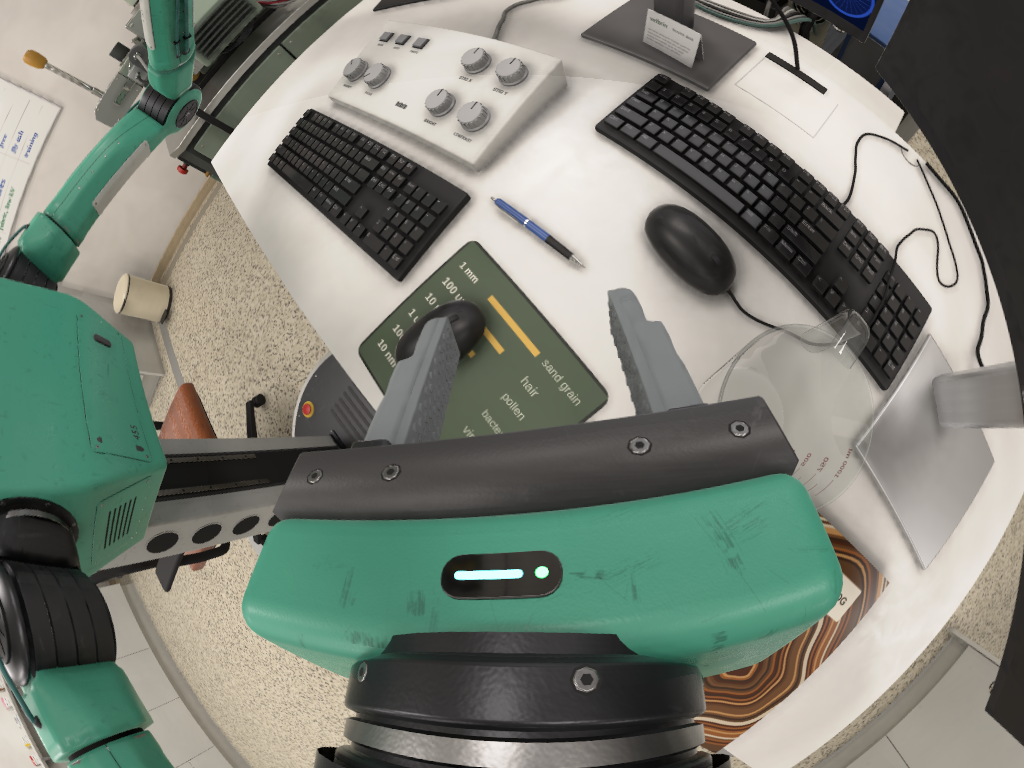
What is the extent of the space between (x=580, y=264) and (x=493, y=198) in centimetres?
13.2

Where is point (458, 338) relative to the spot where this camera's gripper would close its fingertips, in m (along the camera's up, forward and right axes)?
(0.019, 0.222, -0.060)

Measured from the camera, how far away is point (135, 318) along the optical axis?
1.763m

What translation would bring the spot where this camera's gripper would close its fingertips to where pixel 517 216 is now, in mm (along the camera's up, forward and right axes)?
(157, 239, -2)

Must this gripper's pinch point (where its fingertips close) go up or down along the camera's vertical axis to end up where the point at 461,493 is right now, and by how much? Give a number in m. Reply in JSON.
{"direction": "down", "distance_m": 0.046}

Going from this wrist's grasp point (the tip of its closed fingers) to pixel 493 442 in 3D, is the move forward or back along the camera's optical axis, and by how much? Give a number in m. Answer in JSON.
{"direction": "back", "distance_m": 0.083}

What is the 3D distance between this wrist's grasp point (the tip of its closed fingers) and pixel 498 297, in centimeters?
25.4

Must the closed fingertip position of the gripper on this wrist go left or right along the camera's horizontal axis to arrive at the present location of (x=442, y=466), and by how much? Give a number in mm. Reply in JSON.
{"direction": "left", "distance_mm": 22}

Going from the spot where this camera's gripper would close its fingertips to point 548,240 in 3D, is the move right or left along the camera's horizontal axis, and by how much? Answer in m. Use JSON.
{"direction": "right", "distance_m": 0.030}

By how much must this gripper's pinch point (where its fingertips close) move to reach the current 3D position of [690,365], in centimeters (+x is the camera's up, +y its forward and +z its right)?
(-0.8, 18.9, 16.4)

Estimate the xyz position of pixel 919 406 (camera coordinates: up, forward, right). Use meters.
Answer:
(-0.024, 0.263, 0.444)

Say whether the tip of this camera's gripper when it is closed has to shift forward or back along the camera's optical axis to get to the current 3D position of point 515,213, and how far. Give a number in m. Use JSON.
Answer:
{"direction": "forward", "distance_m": 0.240}

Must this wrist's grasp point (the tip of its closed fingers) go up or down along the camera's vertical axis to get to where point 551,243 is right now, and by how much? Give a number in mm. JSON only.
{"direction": "up", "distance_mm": 120}

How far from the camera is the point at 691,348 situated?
353 millimetres

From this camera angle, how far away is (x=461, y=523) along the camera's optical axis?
0.065 metres

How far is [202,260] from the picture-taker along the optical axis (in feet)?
5.679

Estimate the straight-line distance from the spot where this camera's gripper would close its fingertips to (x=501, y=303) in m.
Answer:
0.251

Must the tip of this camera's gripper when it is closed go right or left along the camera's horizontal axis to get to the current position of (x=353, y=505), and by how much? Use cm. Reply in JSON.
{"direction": "left", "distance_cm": 4.0}
